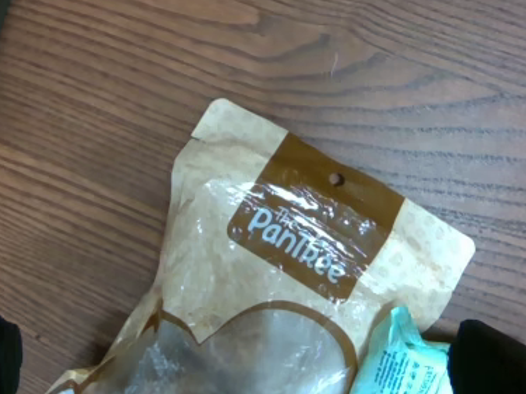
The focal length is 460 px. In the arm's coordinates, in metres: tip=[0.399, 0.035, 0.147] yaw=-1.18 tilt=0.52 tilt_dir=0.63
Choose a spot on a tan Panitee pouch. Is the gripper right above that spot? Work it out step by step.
Tan Panitee pouch: at (302, 248)
Going straight down, the gripper lands at: (262, 260)
Error right in the image ≈ 0.019 m
Error up in the image ≈ 0.005 m
Image right, in the arm's axes = (cos(yaw), sin(yaw)) = (cos(-1.18), sin(-1.18)) = (0.381, -0.925)
Image up, in the arm's axes = (-sin(yaw), cos(yaw)) = (0.925, 0.381)
Move = error right × image right + error up × image up = 0.019 × (0.381, -0.925) + 0.005 × (0.925, 0.381) = (0.012, -0.016) m
New position = tip + move = (0.399, 0.035) + (0.012, -0.016) = (0.411, 0.019) m
Distance to move = √(0.012² + (-0.016)²) = 0.02000 m
Lined up (within 0.02 m)? 0.02000 ≥ 0.02, so no
